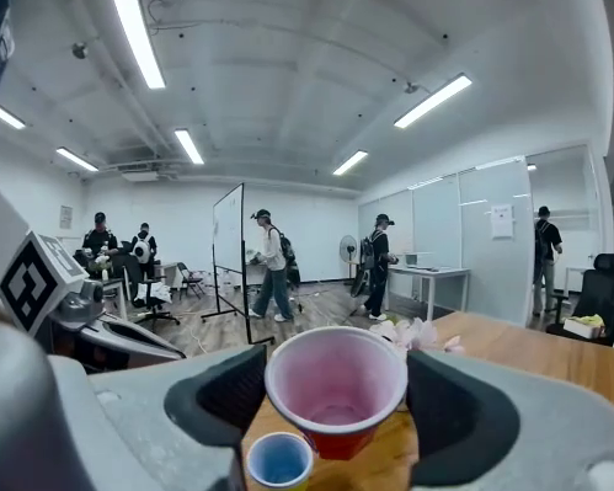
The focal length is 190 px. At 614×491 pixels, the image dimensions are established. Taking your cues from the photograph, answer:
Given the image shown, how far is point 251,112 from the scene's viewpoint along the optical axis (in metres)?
3.33

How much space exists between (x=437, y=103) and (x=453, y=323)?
260.9 cm

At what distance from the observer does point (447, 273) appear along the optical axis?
217.3 centimetres

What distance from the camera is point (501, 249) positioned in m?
1.84

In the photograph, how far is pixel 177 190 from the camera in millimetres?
4281

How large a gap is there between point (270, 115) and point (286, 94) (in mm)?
654

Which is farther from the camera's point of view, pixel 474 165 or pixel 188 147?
pixel 188 147

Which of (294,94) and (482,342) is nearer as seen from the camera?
(482,342)

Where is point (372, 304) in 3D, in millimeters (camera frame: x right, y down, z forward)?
(981, 900, 2606)

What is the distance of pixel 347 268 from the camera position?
216.40 inches

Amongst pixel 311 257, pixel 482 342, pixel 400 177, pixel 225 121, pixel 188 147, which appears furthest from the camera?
pixel 311 257

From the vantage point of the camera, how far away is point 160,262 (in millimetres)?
3597

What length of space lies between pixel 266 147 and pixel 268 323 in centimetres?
422.4

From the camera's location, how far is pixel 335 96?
2893 millimetres

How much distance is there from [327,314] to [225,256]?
1.82 meters

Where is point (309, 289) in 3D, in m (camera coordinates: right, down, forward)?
(0.051, 1.124, 4.623)

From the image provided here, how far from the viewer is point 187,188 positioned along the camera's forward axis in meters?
4.35

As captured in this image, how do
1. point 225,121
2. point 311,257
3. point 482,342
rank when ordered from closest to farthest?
point 482,342, point 225,121, point 311,257

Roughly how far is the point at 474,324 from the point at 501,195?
2.77 m

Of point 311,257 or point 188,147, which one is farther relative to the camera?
point 311,257

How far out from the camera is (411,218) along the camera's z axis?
3607mm

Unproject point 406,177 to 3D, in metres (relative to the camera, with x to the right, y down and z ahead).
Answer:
(2.217, -1.574, 3.715)

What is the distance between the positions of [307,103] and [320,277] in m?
4.25
